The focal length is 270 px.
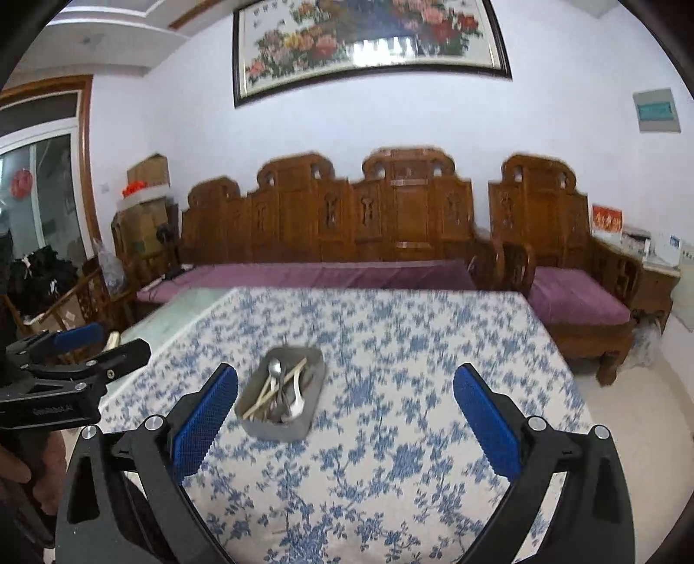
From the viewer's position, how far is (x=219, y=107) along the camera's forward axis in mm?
1462

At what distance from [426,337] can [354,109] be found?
1369 millimetres

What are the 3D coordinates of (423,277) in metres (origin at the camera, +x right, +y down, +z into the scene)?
(0.371, -0.074, 1.241)

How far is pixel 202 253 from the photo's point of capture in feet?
6.039

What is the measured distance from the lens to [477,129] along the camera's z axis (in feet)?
3.819

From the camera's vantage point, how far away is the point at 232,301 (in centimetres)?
91.5

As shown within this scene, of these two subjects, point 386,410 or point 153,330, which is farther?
point 153,330

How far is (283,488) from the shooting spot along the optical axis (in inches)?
12.05

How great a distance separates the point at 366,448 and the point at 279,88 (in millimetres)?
1894

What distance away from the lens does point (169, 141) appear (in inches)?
65.76

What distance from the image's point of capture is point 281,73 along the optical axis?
127.0cm

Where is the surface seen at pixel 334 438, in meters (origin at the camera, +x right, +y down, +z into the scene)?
(-0.018, 0.239, 0.392)

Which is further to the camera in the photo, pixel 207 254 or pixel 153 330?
pixel 207 254

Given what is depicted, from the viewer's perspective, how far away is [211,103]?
145.7cm

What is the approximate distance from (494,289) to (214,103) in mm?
2160

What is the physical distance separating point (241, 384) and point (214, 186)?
5.618 feet

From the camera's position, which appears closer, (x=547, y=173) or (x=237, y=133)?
(x=547, y=173)
